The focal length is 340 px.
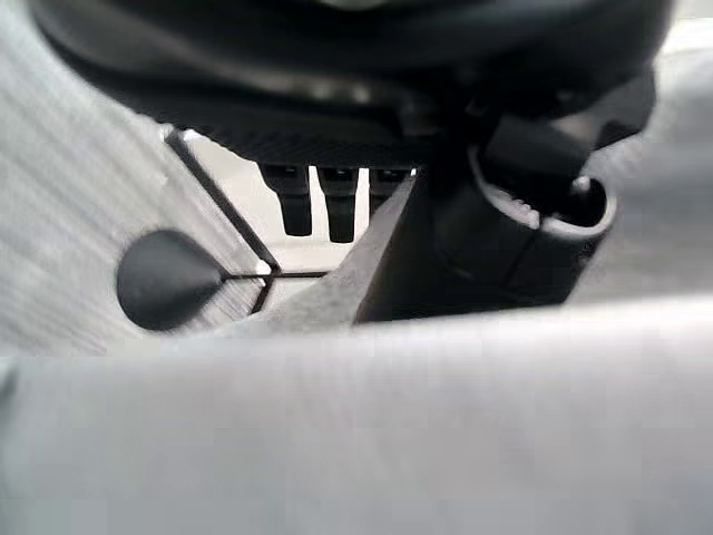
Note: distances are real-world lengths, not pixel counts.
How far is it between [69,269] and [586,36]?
88.9 cm

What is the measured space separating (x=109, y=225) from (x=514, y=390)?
90.6cm

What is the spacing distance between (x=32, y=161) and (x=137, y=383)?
0.798 meters

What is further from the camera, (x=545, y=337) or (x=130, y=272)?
(x=130, y=272)

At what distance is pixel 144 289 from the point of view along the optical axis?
80.3cm

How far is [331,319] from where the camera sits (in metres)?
0.117

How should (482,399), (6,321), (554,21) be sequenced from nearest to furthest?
(554,21), (482,399), (6,321)

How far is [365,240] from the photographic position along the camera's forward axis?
0.114 metres

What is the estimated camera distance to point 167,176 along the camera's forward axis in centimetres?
85.0

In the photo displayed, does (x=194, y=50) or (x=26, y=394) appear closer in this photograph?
(x=194, y=50)

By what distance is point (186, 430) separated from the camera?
0.218 feet

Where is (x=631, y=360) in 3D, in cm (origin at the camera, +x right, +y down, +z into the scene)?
(4.5, 1.4, 5.8)

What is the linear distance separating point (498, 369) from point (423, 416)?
18mm

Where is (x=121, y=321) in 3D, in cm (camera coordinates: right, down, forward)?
(-57.4, 9.4, 77.5)

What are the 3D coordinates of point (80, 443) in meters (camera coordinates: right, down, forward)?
(-0.061, 0.034, 0.070)

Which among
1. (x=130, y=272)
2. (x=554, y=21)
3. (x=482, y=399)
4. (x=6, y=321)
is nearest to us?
(x=554, y=21)

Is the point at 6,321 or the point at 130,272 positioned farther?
the point at 130,272

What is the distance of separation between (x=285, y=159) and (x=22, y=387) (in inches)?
3.20

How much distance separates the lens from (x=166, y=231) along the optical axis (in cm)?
85.3

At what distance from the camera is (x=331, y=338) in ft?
0.258

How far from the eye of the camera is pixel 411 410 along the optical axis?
0.224ft

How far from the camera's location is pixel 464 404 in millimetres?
67

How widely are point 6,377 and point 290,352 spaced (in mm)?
73
